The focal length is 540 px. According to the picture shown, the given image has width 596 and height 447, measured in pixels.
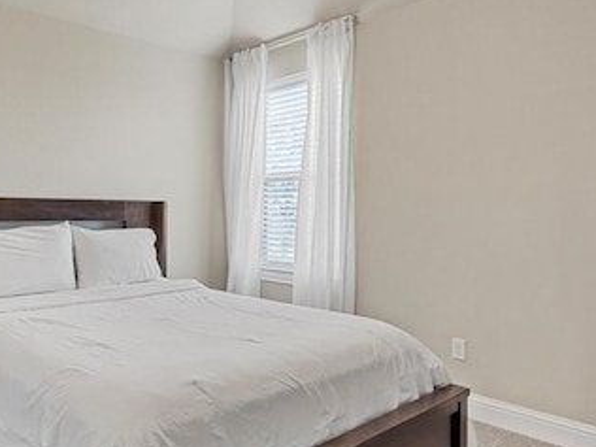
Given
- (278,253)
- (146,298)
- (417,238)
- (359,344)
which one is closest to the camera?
(359,344)

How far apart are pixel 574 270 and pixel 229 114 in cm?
269

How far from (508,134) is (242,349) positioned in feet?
6.81

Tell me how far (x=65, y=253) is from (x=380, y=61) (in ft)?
7.69

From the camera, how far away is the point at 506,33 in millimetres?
3204

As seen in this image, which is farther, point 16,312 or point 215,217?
point 215,217

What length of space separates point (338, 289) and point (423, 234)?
26.4 inches

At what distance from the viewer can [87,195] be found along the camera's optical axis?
3.60m

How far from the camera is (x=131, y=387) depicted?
1472 mm

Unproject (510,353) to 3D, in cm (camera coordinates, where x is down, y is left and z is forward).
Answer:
(71, -111, 325)

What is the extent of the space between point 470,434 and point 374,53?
7.66 feet

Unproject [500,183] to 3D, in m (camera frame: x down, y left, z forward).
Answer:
(-0.22, -1.07, 3.25)

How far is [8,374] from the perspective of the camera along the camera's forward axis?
168cm

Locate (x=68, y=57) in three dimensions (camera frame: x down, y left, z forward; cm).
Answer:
(-114, 157, 343)

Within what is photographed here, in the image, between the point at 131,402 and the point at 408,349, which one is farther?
the point at 408,349

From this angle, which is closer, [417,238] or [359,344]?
[359,344]

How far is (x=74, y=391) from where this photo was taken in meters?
1.47

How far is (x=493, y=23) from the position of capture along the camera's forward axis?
10.6 ft

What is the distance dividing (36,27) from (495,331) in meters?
3.34

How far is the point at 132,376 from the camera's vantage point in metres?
1.55

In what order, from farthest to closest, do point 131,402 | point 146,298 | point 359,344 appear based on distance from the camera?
point 146,298 → point 359,344 → point 131,402

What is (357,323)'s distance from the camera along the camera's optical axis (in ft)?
7.64

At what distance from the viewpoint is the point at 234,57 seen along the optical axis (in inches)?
175
